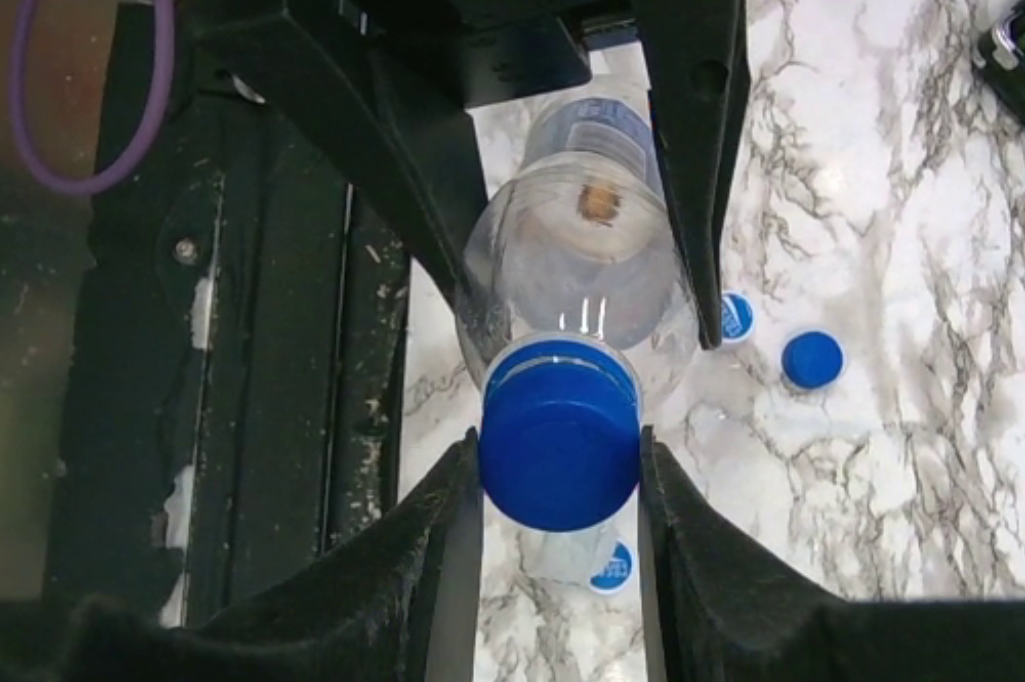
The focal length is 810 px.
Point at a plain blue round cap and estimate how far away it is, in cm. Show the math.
Location: (810, 357)
Opposite edges: (782, 360), (843, 360)
Span in the image = 843 - 782 = 61 px
Real span ≈ 3.3 cm
Distance = focal length × real span / span in the image = 810 × 3.3 / 61 = 43.8 cm
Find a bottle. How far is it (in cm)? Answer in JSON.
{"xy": [575, 312], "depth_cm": 17.2}
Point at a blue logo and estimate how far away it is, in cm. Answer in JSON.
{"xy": [616, 574], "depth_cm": 39.0}
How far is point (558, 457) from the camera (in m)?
0.14
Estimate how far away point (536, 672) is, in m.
0.39
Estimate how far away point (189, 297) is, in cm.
40.0
